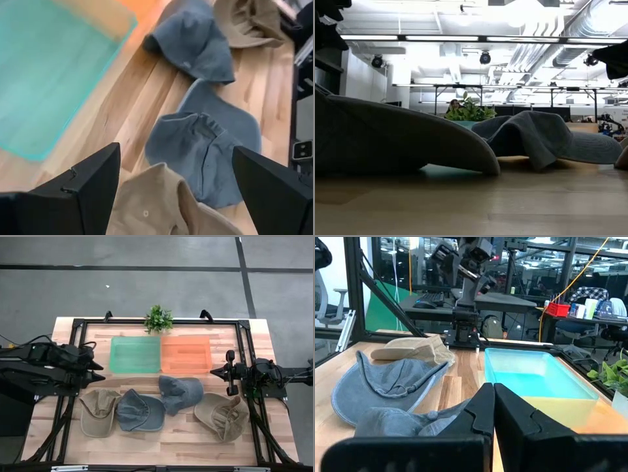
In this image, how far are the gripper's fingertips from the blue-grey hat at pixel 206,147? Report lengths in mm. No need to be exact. 268mm
